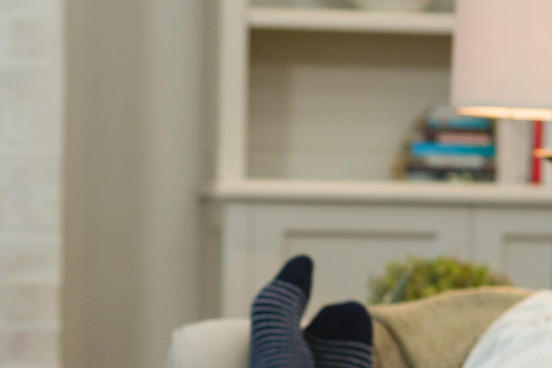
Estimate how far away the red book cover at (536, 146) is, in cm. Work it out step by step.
Opposite edges: (539, 120), (536, 185)
Actual size ≈ 14.7 cm
Apparent size = sqrt((539 - 536)^2 + (185 - 120)^2) = 65 px
Focal length ≈ 1220 px
Distance = focal length * actual size / apparent size = 1220 * 14.7 / 65 = 275.9 cm
